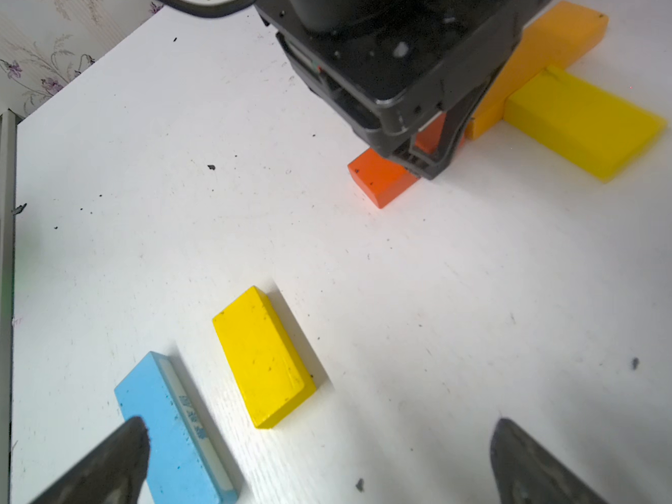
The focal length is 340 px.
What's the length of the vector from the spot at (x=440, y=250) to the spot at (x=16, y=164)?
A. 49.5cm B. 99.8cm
A
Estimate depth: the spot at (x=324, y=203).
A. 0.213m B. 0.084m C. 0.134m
A
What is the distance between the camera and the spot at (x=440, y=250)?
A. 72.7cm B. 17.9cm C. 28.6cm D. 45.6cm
B
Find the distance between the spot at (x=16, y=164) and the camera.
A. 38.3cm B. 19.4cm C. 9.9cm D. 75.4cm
A
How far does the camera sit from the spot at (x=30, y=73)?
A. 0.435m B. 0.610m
A
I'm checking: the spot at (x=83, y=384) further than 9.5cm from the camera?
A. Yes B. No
A
